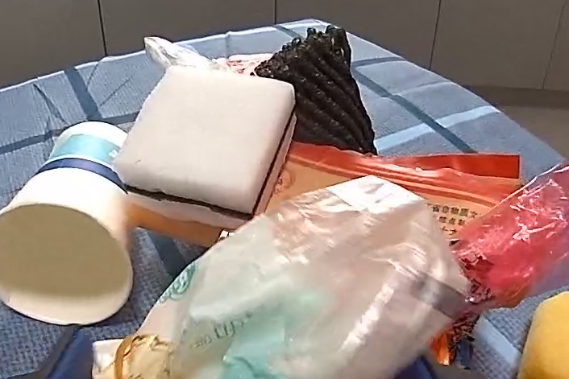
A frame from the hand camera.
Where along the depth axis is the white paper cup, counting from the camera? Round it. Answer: 19 centimeters
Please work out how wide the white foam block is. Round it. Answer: 6 centimeters
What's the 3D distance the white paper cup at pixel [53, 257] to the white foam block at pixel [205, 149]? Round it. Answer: 8 centimeters
